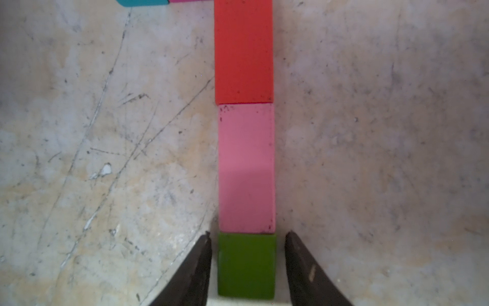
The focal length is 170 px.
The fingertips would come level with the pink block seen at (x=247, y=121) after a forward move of 2 centimeters.
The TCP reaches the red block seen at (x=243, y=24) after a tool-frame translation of 0 centimeters left, 10 centimeters up and 4 centimeters forward.
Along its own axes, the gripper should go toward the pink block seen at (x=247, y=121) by 0 centimeters right and 6 centimeters up.
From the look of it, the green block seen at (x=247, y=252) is 9 centimeters from the camera.
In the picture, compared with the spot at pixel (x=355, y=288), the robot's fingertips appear higher.
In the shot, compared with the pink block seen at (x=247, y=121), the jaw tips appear lower.
